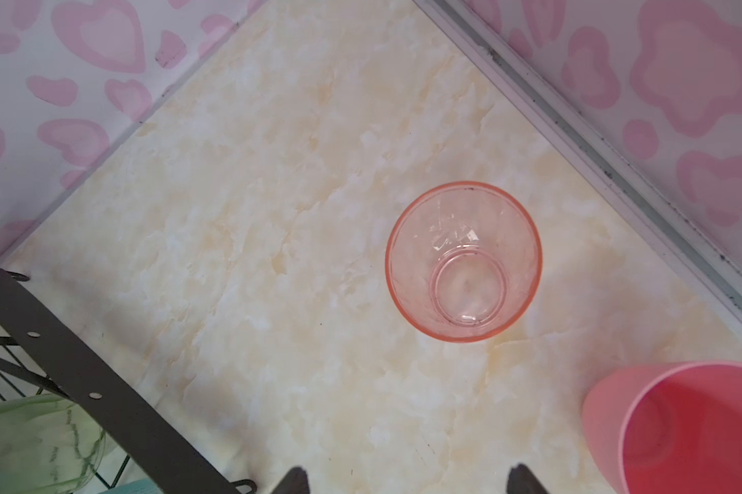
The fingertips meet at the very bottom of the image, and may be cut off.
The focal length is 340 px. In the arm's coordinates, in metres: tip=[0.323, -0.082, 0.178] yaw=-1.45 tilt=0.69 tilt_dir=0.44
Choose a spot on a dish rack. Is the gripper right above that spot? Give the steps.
Dish rack: at (49, 359)
Where the gripper would land: (460, 408)
Offset right in the picture ≈ -0.331 m
Offset up in the picture ≈ 0.031 m
Picture right, in the arm's axes = (cos(yaw), sin(yaw)) = (cos(-1.45), sin(-1.45)) = (0.121, -0.993)
Picture up, in the arm's axes = (-sin(yaw), cos(yaw)) = (0.993, 0.121)
Move = offset right × picture right + offset up × picture up = -0.331 × (0.121, -0.993) + 0.031 × (0.993, 0.121) = (-0.009, 0.332) m
New position = tip + move = (0.323, -0.082) + (-0.009, 0.332) = (0.314, 0.250) m
Length of the move = √((-0.009)² + 0.332²) = 0.332 m
Lined up (within 0.02 m)? 0.332 ≥ 0.02, so no
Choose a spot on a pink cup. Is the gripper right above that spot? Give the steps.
Pink cup: at (726, 458)
Where the gripper would land: (460, 408)
Offset right in the picture ≈ 0.144 m
Offset up in the picture ≈ -0.014 m
Picture right, in the arm's axes = (cos(yaw), sin(yaw)) = (cos(-1.45), sin(-1.45)) = (0.121, -0.993)
Picture up, in the arm's axes = (-sin(yaw), cos(yaw)) = (0.993, 0.121)
Move = offset right × picture right + offset up × picture up = 0.144 × (0.121, -0.993) + (-0.014) × (0.993, 0.121) = (0.004, -0.145) m
New position = tip + move = (0.323, -0.082) + (0.004, -0.145) = (0.327, -0.227) m
Length of the move = √(0.004² + (-0.145)²) = 0.145 m
Lined up (within 0.02 m)? 0.145 ≥ 0.02, so no
